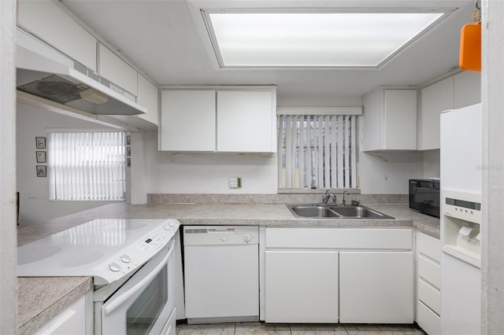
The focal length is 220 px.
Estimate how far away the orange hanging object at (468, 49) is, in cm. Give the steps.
Edges: (470, 23), (470, 71)
Real span ≈ 10.4 cm
Span in the image = 71 − 23 = 48 px
Distance = focal length × real span ÷ span in the image = 220 × 10.4 ÷ 48 = 47.7 cm
